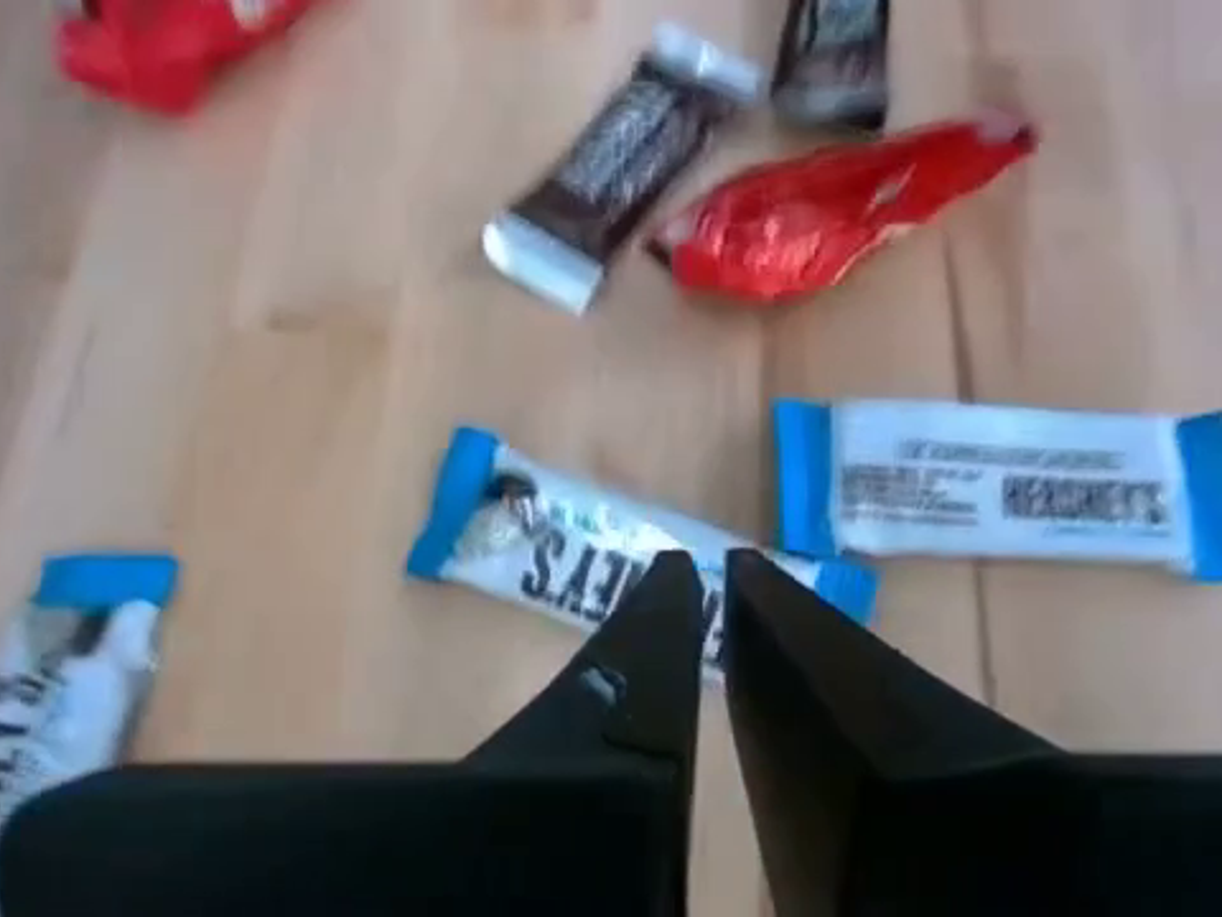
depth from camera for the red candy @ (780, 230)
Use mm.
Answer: 180mm.
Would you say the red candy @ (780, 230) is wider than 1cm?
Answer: Yes.
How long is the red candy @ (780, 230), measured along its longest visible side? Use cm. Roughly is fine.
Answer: 7cm.
